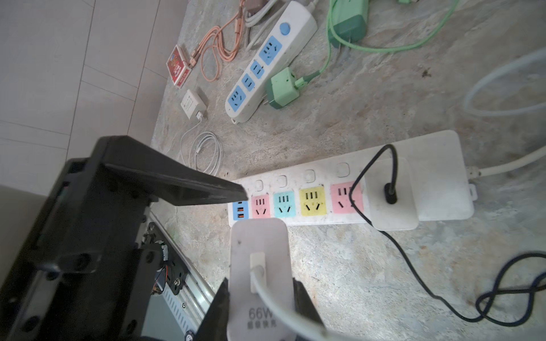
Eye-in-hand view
1. Compare the point at 413,231 with the point at 300,287: which one is closer to the camera?
The point at 300,287.
2. For this image, determine the depth of the point at 485,306.
Approx. 0.179 m.
3. Depth-wise, the point at 405,63 or the point at 235,31: which comes first?
The point at 405,63.
